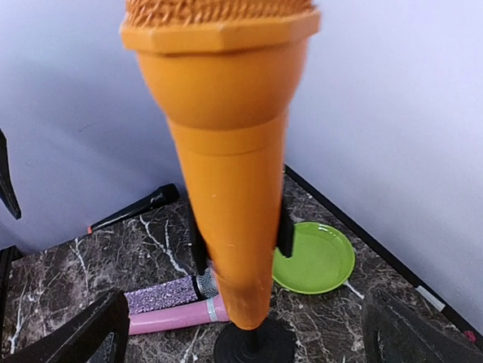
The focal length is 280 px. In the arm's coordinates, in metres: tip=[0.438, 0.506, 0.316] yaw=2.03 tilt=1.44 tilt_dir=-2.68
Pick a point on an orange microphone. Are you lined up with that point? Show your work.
Orange microphone: at (217, 38)
Where the gripper would land, going straight down: (245, 309)
Offset right in the picture ≈ 0.001 m
Offset up in the picture ≈ 0.002 m
Picture right, in the arm's axes = (cos(yaw), sin(yaw)) = (cos(2.03), sin(2.03)) = (-0.443, 0.896)
Picture up, in the arm's axes = (-sin(yaw), cos(yaw)) = (-0.896, -0.443)
Move = offset right × picture right + offset up × picture up = 0.001 × (-0.443, 0.896) + 0.002 × (-0.896, -0.443) = (-0.002, 0.000) m
Target = tip + move = (0.438, 0.506) + (-0.002, 0.000) = (0.436, 0.506) m
Distance to move = √((-0.002)² + 0.000²) = 0.002 m
Lined up (within 0.02 m)? 0.002 < 0.02, so yes
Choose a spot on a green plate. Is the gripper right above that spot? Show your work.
Green plate: at (321, 264)
Where the gripper would land, going straight down: (245, 309)
Offset right in the picture ≈ 0.106 m
Offset up in the picture ≈ 0.226 m
Picture right, in the arm's axes = (cos(yaw), sin(yaw)) = (cos(2.03), sin(2.03)) = (-0.443, 0.896)
Picture up, in the arm's axes = (-sin(yaw), cos(yaw)) = (-0.896, -0.443)
Move = offset right × picture right + offset up × picture up = 0.106 × (-0.443, 0.896) + 0.226 × (-0.896, -0.443) = (-0.249, -0.005) m
Target = tip + move = (0.438, 0.506) + (-0.249, -0.005) = (0.189, 0.501) m
Distance to move = √((-0.249)² + (-0.005)²) = 0.249 m
Lined up (within 0.02 m)? 0.249 ≥ 0.02, so no
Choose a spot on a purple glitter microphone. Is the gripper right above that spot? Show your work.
Purple glitter microphone: at (191, 289)
Where the gripper would land, going straight down: (245, 309)
Offset right in the picture ≈ -0.099 m
Offset up in the picture ≈ 0.173 m
Picture right, in the arm's axes = (cos(yaw), sin(yaw)) = (cos(2.03), sin(2.03)) = (-0.443, 0.896)
Picture up, in the arm's axes = (-sin(yaw), cos(yaw)) = (-0.896, -0.443)
Move = offset right × picture right + offset up × picture up = -0.099 × (-0.443, 0.896) + 0.173 × (-0.896, -0.443) = (-0.111, -0.165) m
Target = tip + move = (0.438, 0.506) + (-0.111, -0.165) = (0.327, 0.341) m
Distance to move = √((-0.111)² + (-0.165)²) = 0.199 m
Lined up (within 0.02 m)? 0.199 ≥ 0.02, so no
